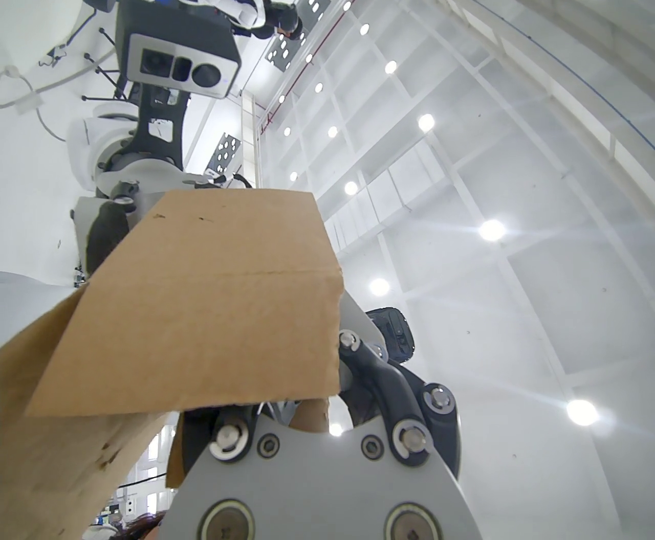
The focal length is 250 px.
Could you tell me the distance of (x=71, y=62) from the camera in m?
2.027

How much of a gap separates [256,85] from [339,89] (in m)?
3.211

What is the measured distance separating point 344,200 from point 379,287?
259.1cm

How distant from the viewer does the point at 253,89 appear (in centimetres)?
791.5

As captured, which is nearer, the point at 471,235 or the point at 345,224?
the point at 471,235

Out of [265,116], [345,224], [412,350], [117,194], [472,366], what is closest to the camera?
[117,194]

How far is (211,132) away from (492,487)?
10.231m

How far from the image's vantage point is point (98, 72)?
267.7cm

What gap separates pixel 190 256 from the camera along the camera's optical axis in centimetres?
7.6

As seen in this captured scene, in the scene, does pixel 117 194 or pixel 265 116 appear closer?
pixel 117 194

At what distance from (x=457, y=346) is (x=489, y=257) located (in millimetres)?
1431

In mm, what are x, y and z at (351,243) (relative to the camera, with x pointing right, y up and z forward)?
(771, 741, 5645)

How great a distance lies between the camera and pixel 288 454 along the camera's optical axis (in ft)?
0.199

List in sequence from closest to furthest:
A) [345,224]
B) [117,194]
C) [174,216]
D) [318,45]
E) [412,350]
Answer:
[174,216], [117,194], [412,350], [345,224], [318,45]

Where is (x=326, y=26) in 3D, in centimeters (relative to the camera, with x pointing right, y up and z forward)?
(22.1, 710.4, 654.8)

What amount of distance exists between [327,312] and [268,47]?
992.8 cm

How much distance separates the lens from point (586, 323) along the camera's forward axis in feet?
9.112

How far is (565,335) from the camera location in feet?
9.532

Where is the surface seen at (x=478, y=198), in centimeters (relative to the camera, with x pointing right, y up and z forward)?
(255.2, 124.0, 381.1)

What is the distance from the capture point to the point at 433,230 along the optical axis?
4.279m

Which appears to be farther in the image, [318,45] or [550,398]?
[318,45]

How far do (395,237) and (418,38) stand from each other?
14.311 feet

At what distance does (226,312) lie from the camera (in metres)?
0.063
